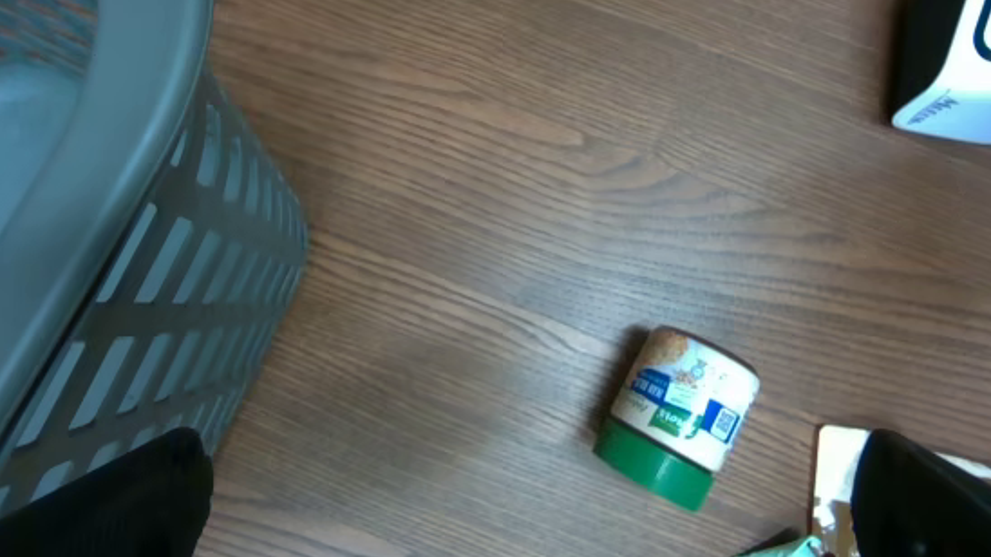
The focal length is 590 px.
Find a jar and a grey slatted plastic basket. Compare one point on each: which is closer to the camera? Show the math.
Jar: at (673, 422), depth ~ 30.7 cm
Grey slatted plastic basket: at (163, 283), depth ~ 16.7 cm
Depths: 16.7 < 30.7
Closer to the camera: grey slatted plastic basket
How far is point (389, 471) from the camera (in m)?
0.359
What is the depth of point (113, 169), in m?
0.097
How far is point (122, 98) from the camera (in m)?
0.098
